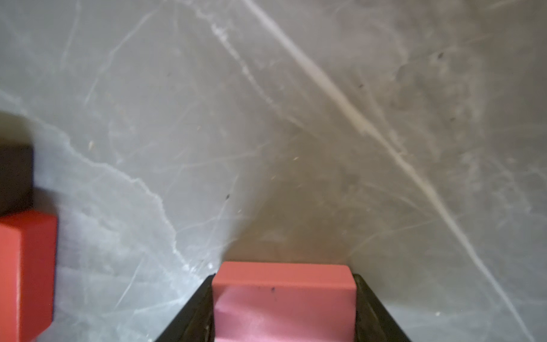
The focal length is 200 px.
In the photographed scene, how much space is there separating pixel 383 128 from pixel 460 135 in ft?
0.106

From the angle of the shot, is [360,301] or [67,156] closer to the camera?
[360,301]

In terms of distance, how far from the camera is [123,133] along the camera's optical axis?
0.095 m

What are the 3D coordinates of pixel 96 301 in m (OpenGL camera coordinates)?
(-0.093, -0.064, -0.109)

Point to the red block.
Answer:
(17, 270)

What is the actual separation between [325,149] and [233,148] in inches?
1.63

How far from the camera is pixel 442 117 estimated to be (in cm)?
8.4

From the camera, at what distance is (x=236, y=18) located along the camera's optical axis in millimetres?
85

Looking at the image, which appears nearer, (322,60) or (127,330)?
(322,60)

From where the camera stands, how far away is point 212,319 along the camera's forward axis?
8.7 cm

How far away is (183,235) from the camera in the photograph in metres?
0.101

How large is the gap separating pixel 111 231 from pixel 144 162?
0.038m

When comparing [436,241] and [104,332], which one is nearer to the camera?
[436,241]

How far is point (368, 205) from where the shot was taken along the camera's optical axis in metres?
0.091

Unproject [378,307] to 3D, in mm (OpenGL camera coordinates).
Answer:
(38, -46, -71)

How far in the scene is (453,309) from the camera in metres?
0.095

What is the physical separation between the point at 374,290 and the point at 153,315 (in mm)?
113

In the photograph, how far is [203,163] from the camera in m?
0.095
